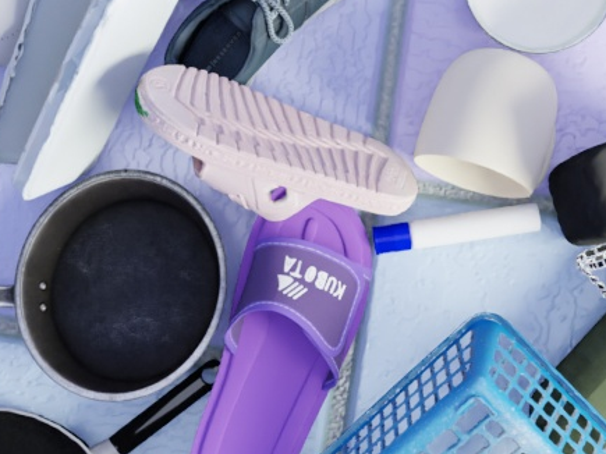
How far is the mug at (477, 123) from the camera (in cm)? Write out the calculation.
Edges: (488, 48), (488, 196)
Actual span across the view ≈ 11.6 cm
Apparent span = 196 − 48 = 148 px
Focal length ≈ 1280 px
Distance from the camera = focal length × actual span ÷ apparent span = 1280 × 11.6 ÷ 148 = 100.3 cm
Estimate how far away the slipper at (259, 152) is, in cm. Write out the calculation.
Edges: (136, 87), (414, 202)
Actual span across the view ≈ 23.2 cm
Apparent span = √((414 − 136)² + (202 − 87)²) = 301 px
Distance from the camera = focal length × actual span ÷ apparent span = 1280 × 23.2 ÷ 301 = 98.7 cm
